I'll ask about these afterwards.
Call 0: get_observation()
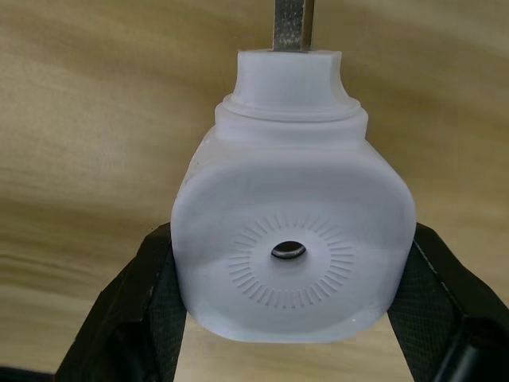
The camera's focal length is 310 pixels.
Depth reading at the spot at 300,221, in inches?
The camera is 2.8 inches from the spot at 300,221.
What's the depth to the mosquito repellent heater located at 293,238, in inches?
Estimated at 2.8 inches.
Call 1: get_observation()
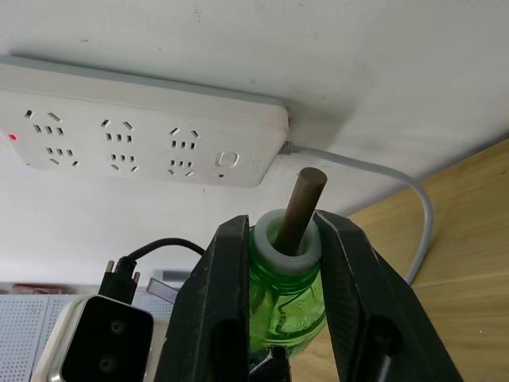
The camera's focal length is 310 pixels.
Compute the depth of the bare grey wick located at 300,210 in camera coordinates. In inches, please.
That's 3.1 inches.
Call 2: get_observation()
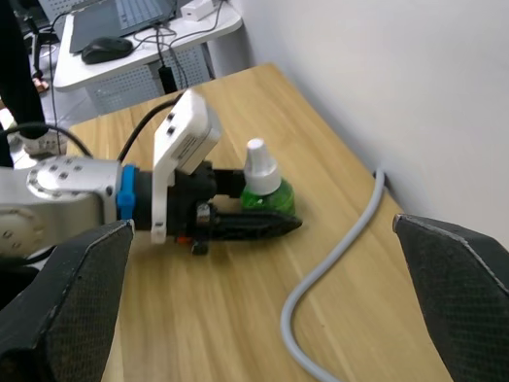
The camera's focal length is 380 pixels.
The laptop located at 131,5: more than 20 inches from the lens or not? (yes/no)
yes
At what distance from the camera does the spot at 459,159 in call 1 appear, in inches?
Roughly 11.2 inches from the viewpoint.
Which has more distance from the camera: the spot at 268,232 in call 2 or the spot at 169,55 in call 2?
That would be the spot at 169,55 in call 2.
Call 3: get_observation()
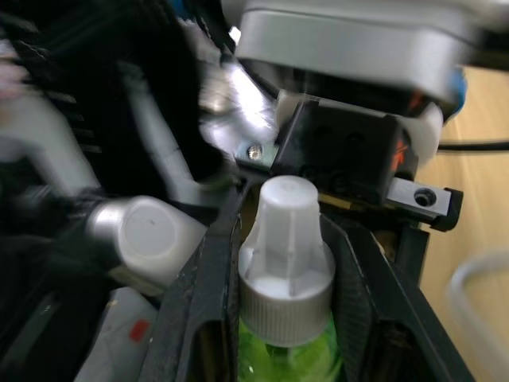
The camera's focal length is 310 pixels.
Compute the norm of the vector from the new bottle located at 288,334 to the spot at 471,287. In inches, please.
Around 8.5 inches, point to point.
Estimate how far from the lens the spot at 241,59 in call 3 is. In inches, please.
The depth is 3.1 inches.
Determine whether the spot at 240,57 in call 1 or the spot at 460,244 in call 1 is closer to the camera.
That's the spot at 240,57 in call 1.
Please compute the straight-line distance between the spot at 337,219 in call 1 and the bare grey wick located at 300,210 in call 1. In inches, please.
0.7 inches or so.
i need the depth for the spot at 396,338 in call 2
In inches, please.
It's roughly 9.4 inches from the lens.
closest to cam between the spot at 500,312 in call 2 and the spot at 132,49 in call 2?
The spot at 500,312 in call 2 sits closer.
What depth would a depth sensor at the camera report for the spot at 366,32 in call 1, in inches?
Roughly 6.4 inches.
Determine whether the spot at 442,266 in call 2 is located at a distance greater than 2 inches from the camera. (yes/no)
yes
